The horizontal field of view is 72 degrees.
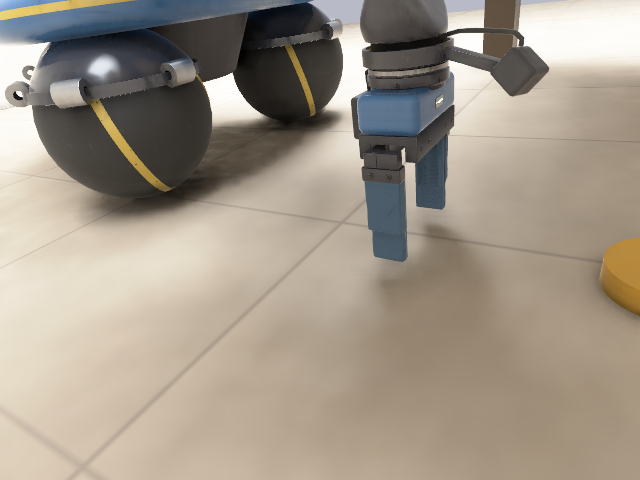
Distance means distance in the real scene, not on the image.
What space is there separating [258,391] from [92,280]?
0.824 ft

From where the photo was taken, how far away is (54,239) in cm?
54.5

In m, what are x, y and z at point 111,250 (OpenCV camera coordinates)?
(-0.235, 0.012, 0.499)

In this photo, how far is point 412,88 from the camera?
0.327 m

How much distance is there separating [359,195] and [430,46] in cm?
24.8

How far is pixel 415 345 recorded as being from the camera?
308mm

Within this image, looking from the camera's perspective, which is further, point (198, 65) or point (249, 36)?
point (249, 36)

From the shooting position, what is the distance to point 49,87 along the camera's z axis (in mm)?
493

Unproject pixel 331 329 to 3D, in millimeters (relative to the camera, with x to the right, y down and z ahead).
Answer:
(9, 68, 334)

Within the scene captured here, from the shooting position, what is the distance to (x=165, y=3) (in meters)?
0.492

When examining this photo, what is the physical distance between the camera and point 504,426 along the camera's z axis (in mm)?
245

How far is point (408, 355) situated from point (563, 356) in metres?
0.097

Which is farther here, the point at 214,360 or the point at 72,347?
the point at 72,347

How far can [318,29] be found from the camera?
2.565ft

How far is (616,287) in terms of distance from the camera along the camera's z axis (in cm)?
31.6

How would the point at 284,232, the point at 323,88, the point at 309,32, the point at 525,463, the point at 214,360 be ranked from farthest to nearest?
the point at 323,88 → the point at 309,32 → the point at 284,232 → the point at 214,360 → the point at 525,463

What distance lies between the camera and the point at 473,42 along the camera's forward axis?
1.597 meters

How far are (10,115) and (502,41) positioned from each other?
154.2 cm

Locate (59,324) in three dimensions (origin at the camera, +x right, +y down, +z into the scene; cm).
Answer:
(-22.7, 7.4, 38.5)

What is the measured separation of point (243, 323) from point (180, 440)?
106 millimetres

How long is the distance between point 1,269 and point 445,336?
0.480 meters

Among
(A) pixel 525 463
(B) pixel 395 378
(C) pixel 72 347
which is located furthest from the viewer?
(C) pixel 72 347
